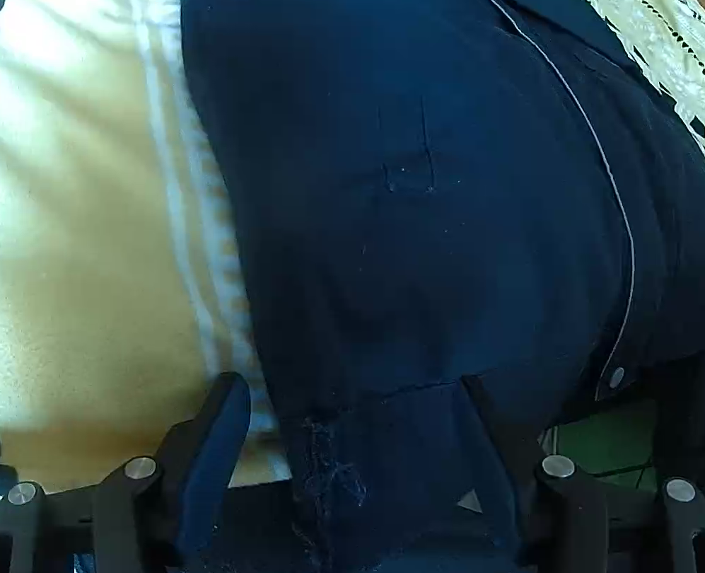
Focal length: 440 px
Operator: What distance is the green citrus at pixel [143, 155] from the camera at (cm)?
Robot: This photo doesn't show any green citrus.
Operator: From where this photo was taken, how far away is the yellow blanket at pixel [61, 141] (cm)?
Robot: About 13.7 centimeters
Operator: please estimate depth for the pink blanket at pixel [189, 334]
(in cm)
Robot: This photo doesn't show any pink blanket.
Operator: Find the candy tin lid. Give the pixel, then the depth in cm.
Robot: I can't find the candy tin lid in this picture.
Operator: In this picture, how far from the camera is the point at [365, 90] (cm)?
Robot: About 18.6 centimeters
